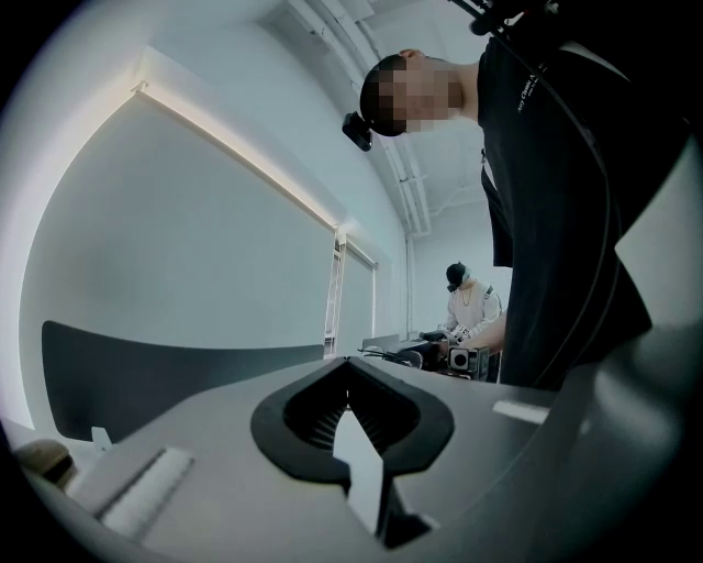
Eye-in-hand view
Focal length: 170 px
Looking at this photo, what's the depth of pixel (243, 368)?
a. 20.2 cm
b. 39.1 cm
b

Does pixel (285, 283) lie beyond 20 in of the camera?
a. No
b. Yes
b

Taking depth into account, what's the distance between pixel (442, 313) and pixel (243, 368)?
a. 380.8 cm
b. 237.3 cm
b

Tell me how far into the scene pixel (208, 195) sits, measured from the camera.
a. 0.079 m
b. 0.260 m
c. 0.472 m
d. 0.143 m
c

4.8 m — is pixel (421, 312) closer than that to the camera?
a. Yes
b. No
a

